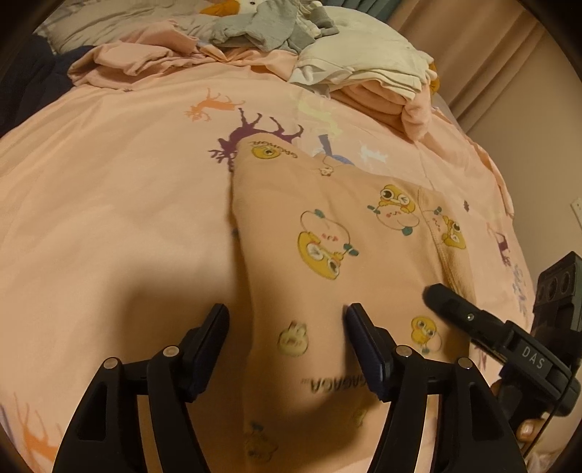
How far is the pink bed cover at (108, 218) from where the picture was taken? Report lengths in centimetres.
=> approximately 11.6 cm
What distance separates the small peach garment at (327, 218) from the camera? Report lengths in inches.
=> approximately 5.6 in
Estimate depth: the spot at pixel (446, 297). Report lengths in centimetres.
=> approximately 12.3 cm
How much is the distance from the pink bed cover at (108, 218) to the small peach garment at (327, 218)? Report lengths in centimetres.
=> approximately 15.0 cm
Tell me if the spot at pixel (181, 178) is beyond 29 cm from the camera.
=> no
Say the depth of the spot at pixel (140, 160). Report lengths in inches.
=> approximately 5.7 in
